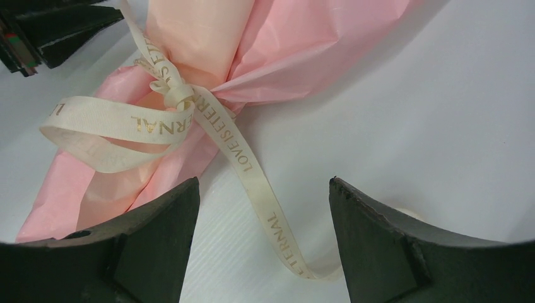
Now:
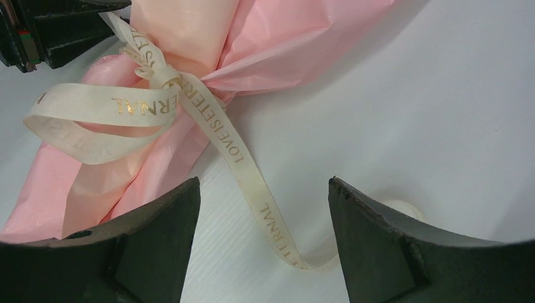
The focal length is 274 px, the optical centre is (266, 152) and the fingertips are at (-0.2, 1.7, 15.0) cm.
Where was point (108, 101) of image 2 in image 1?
[125, 116]
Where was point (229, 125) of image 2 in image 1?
[238, 134]
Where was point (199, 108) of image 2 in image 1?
[211, 120]
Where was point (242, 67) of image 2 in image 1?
[252, 79]
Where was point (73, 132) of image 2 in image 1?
[85, 138]
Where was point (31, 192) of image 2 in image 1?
[46, 197]
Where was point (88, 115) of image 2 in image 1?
[104, 129]
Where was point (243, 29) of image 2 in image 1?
[254, 43]
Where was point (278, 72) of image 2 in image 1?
[287, 83]
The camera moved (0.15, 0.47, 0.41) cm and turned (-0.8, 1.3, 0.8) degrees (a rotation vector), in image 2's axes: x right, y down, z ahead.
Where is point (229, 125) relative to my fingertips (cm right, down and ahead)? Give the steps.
Match in image 1: (238, 134)
Lens distortion: small
Without the rotation = (238, 134) rotated by (0.8, -1.3, -0.8) degrees = (231, 131)
Disparity in y = 131 - 125 = 6 px, too small to triangulate
Estimated depth ~ 23.3 cm
Right of the camera = (x - centre x) * depth / focal length = (229 - 266) * 23.3 / 274 = -3.1 cm
Down from the camera = (y - centre y) * depth / focal length = (125 - 152) * 23.3 / 274 = -2.3 cm
Offset = (right, down, depth) - fingertips = (-3.1, -2.3, 23.3) - (-0.2, 1.7, 15.0) = (-2.9, -4.0, 8.3) cm
Is that point where the fingertips would close? no
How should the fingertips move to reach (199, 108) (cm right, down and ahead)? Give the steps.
Match in image 1: (211, 120)
Lens distortion: small
Without the rotation = (211, 120) rotated by (0.8, -1.3, -0.8) degrees = (204, 117)
Disparity in y = 117 - 108 = 9 px, too small to triangulate
Estimated depth ~ 20.8 cm
Right of the camera = (x - centre x) * depth / focal length = (199 - 266) * 20.8 / 274 = -5.1 cm
Down from the camera = (y - centre y) * depth / focal length = (108 - 152) * 20.8 / 274 = -3.3 cm
Offset = (right, down, depth) - fingertips = (-5.1, -3.3, 20.8) - (-0.2, 1.7, 15.0) = (-4.9, -5.0, 5.8) cm
Is that point where the fingertips would close? no
